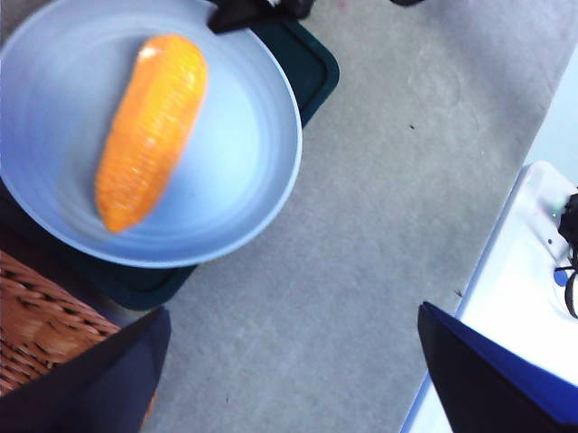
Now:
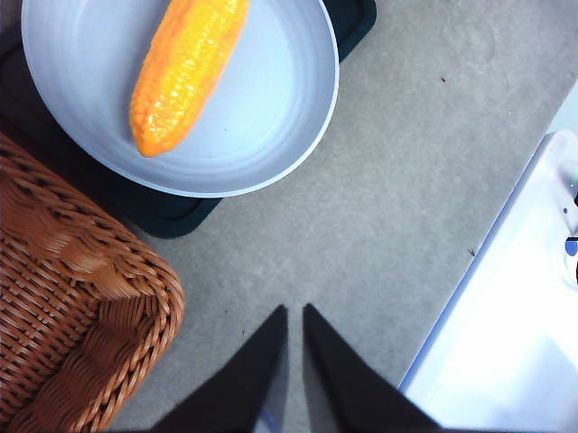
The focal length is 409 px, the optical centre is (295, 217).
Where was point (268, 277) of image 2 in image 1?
[250, 339]
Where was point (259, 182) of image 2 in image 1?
[232, 246]
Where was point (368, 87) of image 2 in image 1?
[338, 140]
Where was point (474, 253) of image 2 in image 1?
[461, 294]
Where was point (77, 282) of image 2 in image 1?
[53, 364]
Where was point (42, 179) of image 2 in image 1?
[10, 270]
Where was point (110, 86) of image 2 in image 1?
[82, 166]
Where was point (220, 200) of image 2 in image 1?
[196, 266]
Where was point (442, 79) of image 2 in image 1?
[411, 126]
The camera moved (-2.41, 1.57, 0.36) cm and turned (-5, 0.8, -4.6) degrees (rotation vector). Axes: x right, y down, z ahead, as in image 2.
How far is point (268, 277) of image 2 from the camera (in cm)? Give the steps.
Match in image 1: (250, 339)
Lens distortion: small
Without the rotation = (250, 339) rotated by (5, -0.8, 4.6) degrees = (237, 297)
Parallax in x = 237 - 268 = -31 px
Pixels from centre = 237 - 295 = -58 px
Depth = (focal length · move right - pixels from centre · move ahead) / parallax = (409 · (-2.41) - (-58) · 0.36) / (-31) = (-985.69 - (-20.88)) / (-31) = -964.81 / (-31) = 31.1 cm
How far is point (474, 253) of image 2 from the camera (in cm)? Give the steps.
Match in image 1: (461, 294)
Lens distortion: small
Without the rotation = (461, 294) rotated by (5, -0.8, 4.6) degrees = (447, 270)
Parallax in x = 447 - 474 = -27 px
Pixels from centre = 447 - 295 = 152 px
Depth = (focal length · move right - pixels from centre · move ahead) / parallax = (409 · (-2.41) - 152 · 0.36) / (-27) = (-985.69 - 54.72) / (-27) = -1040.41 / (-27) = 38.5 cm
